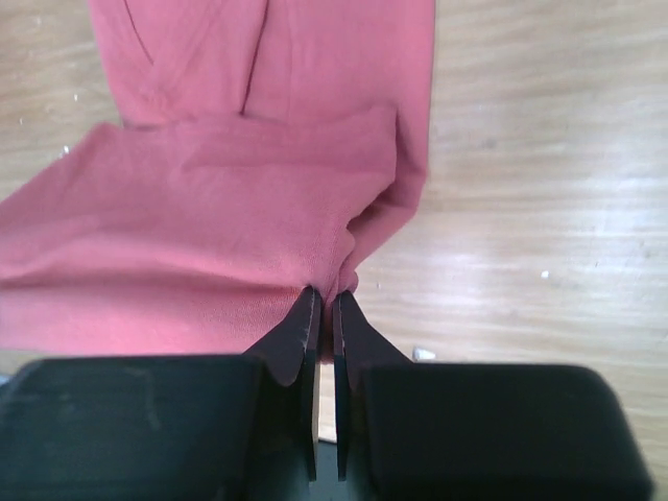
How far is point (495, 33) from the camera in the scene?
240 millimetres

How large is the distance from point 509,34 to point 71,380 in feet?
0.906

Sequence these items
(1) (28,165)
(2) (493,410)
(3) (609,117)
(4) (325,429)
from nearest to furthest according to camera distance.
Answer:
(2) (493,410), (3) (609,117), (4) (325,429), (1) (28,165)

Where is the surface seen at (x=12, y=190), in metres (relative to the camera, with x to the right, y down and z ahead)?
(-0.341, -0.063, 0.426)

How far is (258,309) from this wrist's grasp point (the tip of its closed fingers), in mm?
37

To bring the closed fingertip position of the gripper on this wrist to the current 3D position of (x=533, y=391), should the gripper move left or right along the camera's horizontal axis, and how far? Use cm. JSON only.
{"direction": "right", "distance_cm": 1.9}

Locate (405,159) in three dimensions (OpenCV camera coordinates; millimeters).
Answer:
(45, -59, 266)

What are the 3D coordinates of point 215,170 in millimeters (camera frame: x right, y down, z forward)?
(-84, -56, 285)

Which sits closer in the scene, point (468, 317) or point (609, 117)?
point (609, 117)

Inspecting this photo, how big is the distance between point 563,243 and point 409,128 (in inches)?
4.77

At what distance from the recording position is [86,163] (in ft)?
0.992

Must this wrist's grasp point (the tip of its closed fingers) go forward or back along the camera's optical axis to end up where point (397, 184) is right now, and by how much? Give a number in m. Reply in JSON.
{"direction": "forward", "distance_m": 0.120}

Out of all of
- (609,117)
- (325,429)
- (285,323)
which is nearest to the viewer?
(285,323)

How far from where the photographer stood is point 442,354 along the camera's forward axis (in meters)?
0.303

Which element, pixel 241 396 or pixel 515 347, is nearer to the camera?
pixel 241 396

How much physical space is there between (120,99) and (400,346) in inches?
11.44

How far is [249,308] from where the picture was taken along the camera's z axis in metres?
0.173

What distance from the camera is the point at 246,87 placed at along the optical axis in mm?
289

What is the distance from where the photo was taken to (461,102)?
0.256 m

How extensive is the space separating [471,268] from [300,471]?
0.737 feet

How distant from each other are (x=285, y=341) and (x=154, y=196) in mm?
247

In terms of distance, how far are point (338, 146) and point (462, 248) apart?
10.9 cm

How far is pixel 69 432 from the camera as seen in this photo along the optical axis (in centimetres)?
3.1

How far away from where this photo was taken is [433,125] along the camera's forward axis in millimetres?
265

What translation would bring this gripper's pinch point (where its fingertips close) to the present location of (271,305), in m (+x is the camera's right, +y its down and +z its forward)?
(-0.024, 0.005, 0.020)

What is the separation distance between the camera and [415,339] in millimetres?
308

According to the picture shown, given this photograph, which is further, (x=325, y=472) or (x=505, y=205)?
(x=325, y=472)
